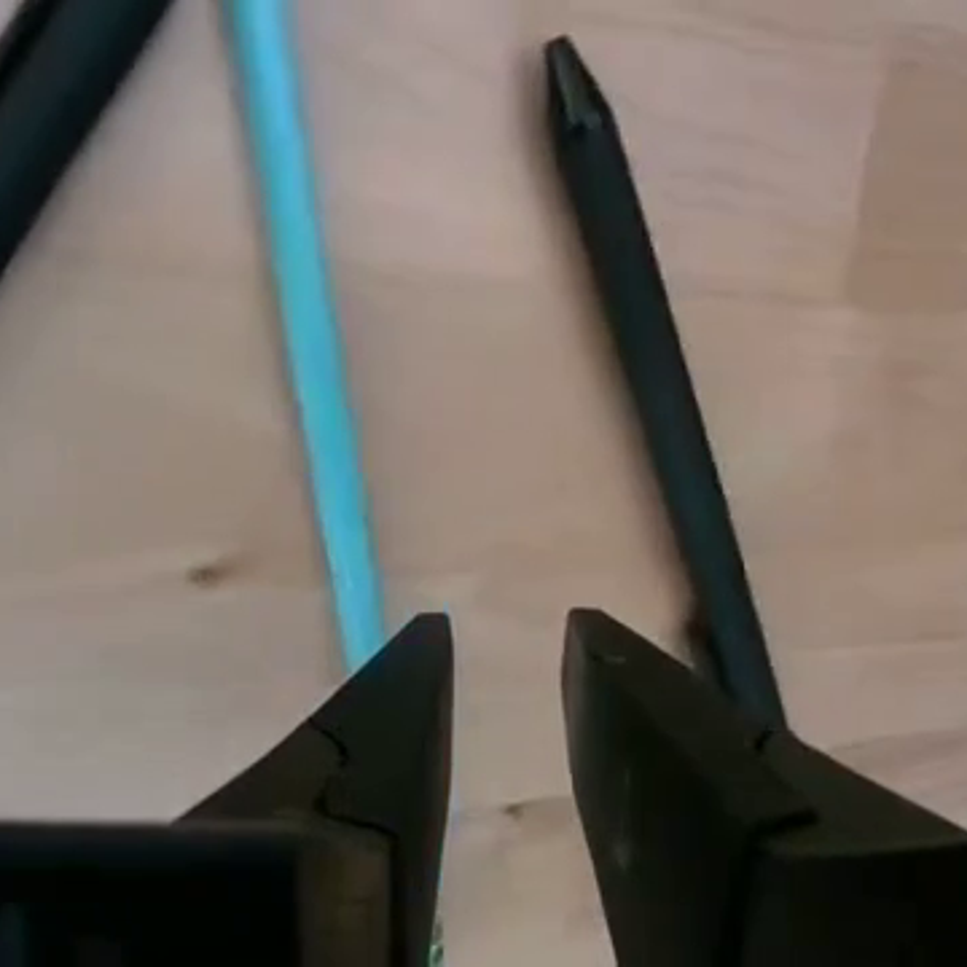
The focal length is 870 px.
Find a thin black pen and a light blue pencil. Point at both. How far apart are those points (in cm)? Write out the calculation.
Thin black pen: pixel (648, 350), depth ≈ 14.1 cm
Light blue pencil: pixel (302, 310), depth ≈ 12.3 cm
Difference in the image plane ≈ 5.4 cm
Depth difference = 14.1 - 12.3 = 1.8 cm
Total distance = sqrt(difference in the image plane^2 + depth difference^2) = sqrt(5.4^2 + 1.8^2) = 5.7 cm
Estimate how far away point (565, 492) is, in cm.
15.0
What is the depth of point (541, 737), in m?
0.162
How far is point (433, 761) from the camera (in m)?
0.076
